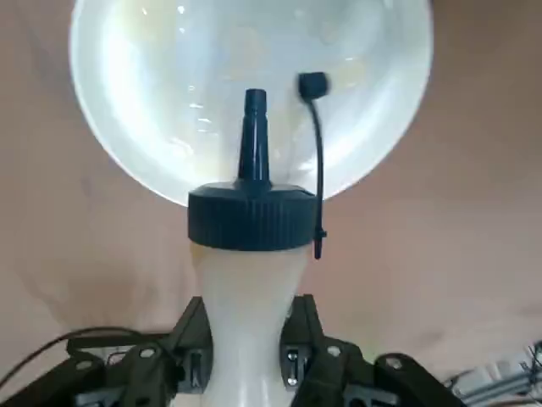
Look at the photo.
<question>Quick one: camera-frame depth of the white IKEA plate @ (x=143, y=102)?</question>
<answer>Roughly 184 mm</answer>
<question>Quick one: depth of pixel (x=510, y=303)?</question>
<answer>Roughly 531 mm</answer>
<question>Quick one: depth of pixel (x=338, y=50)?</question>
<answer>Roughly 176 mm</answer>
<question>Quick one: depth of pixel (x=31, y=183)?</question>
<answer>Roughly 225 mm</answer>
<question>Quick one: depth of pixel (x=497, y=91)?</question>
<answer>Roughly 215 mm</answer>
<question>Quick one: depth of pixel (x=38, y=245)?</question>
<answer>Roughly 276 mm</answer>
